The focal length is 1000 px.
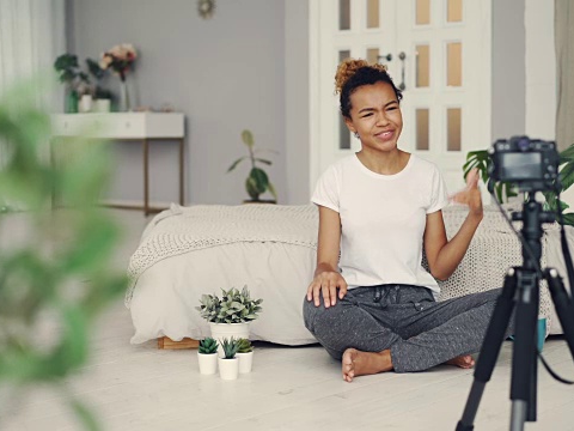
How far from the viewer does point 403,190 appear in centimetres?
292

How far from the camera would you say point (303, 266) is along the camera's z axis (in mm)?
3246

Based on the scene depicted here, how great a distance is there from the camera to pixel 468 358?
9.73 ft

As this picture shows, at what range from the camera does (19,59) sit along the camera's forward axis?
27.0ft

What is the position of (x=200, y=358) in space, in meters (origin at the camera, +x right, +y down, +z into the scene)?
(-0.26, 0.42, 2.95)

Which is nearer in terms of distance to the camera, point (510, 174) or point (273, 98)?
point (510, 174)

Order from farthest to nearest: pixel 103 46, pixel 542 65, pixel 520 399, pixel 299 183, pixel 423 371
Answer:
1. pixel 103 46
2. pixel 299 183
3. pixel 542 65
4. pixel 423 371
5. pixel 520 399

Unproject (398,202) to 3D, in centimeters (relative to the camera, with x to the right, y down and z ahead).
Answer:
(33, -4, 291)

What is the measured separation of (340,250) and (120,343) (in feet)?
2.76

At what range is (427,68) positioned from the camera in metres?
6.38

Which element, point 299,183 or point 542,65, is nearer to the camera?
point 542,65

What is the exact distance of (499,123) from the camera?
600 cm

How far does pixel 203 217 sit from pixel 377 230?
1.12 m

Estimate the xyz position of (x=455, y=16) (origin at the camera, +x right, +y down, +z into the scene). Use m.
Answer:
(1.05, -1.24, 6.20)

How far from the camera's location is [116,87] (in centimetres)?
849

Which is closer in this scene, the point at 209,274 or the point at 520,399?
the point at 520,399

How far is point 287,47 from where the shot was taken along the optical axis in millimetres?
6834

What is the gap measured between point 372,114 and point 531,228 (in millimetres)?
1292

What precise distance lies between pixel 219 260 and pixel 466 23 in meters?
3.43

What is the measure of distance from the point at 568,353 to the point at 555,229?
0.51 metres

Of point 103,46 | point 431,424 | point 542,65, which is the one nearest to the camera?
point 431,424

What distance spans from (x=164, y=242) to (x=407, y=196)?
862mm

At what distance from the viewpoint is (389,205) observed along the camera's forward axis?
291cm
